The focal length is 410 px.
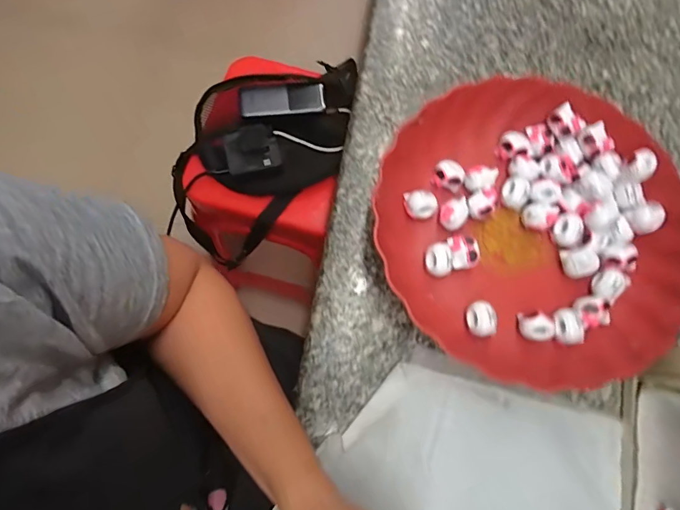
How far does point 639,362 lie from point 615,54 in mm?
309

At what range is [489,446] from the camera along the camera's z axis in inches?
12.03

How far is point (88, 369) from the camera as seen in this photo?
0.231 metres

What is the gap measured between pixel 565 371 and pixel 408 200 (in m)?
0.177

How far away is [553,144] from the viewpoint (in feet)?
1.156

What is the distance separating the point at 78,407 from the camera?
0.196 m

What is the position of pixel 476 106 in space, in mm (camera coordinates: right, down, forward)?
(115, -126, 344)

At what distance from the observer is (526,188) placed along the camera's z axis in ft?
1.107

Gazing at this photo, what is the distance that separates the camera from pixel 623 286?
0.318 meters

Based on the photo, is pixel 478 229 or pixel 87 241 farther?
pixel 478 229

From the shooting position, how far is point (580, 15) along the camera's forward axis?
41.8 cm

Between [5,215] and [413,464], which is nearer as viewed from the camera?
[5,215]

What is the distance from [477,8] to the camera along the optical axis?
16.43 inches

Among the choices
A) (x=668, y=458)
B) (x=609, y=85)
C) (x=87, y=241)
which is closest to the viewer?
(x=87, y=241)

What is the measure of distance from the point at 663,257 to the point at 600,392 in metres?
0.117

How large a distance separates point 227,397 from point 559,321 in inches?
10.00

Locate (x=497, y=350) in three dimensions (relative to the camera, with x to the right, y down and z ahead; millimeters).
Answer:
(122, 74, 317)

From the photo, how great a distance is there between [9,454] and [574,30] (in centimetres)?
53.9

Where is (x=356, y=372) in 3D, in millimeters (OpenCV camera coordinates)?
(13, 91, 317)

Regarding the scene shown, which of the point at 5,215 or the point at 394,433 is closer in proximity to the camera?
the point at 5,215

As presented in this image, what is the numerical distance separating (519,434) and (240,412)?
20.6 cm

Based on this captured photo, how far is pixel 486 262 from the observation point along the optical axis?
1.120 ft

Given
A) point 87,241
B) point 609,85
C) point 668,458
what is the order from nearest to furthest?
1. point 87,241
2. point 668,458
3. point 609,85
